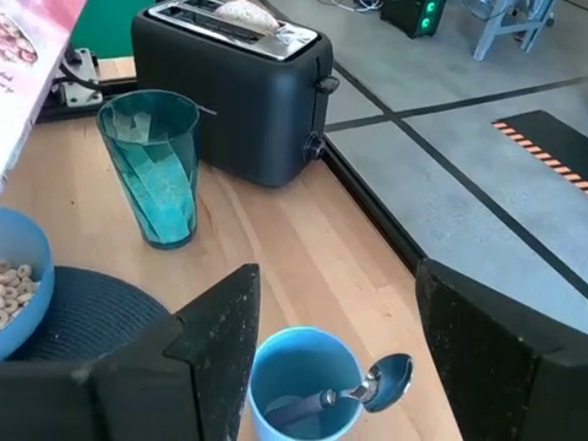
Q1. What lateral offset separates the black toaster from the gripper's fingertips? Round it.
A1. 0.05 metres to the left

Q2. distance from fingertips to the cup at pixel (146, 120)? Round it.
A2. approximately 0.35 metres

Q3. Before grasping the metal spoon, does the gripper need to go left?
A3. no

